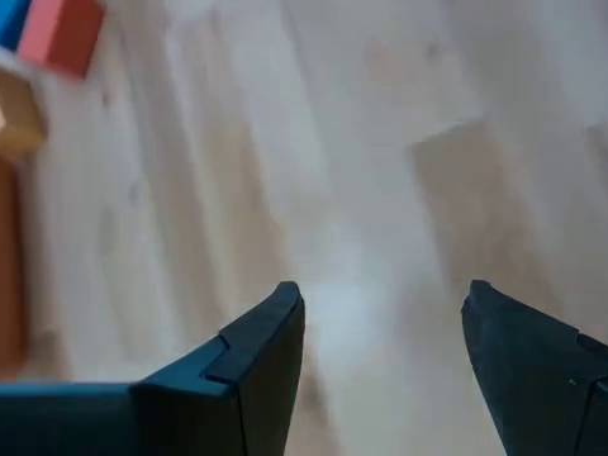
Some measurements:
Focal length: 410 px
To line the gripper up with the red block seen at [63, 23] along the image's horizontal axis, should it move left or right?
Answer: left
Is the tool center point of the end effector to the left of the tan block seen at [4, 112]? (yes/no)
Answer: No.
Say whether the tan block seen at [4, 112] appears up or down from the red block seen at [63, 23] in the image.
Answer: down
